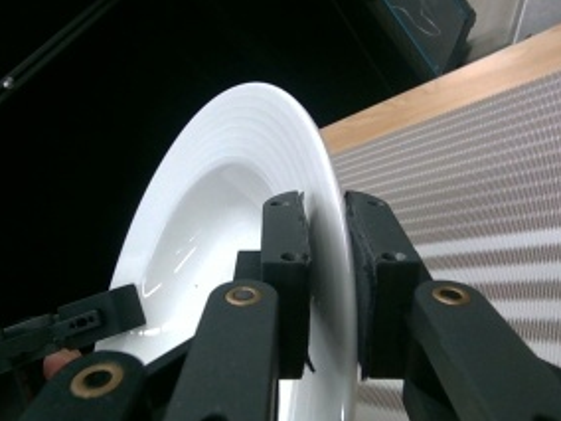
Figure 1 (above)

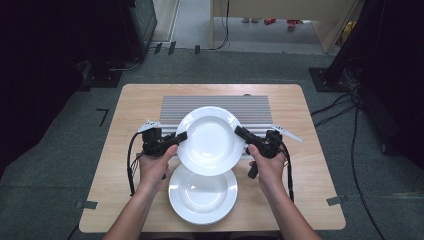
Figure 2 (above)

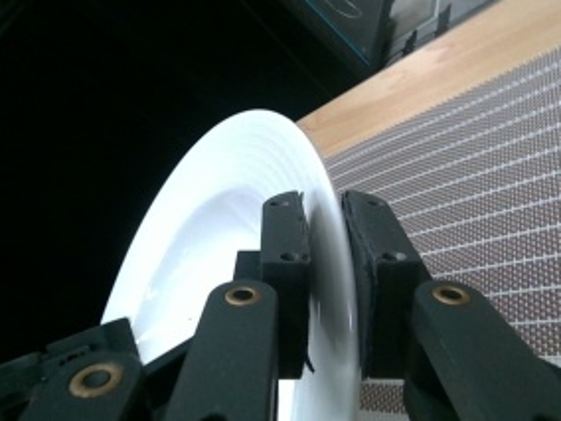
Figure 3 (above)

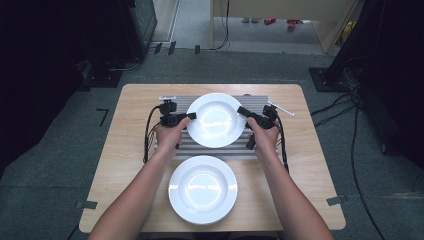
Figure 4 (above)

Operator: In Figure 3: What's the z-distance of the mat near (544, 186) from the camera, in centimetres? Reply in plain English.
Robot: It's roughly 18 centimeters from the lens.
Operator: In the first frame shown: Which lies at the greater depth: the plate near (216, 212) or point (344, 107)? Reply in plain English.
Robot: point (344, 107)
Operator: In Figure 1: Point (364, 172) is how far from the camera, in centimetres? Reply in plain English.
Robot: Looks like 42 centimeters.
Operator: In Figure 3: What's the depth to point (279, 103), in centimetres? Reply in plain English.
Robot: 144 centimeters or so.
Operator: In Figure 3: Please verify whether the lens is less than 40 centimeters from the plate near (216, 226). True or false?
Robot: True
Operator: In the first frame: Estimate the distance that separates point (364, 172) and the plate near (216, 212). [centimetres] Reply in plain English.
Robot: Looks like 25 centimeters.
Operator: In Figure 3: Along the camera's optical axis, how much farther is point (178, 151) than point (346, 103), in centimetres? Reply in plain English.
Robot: Depth difference is 105 centimeters.
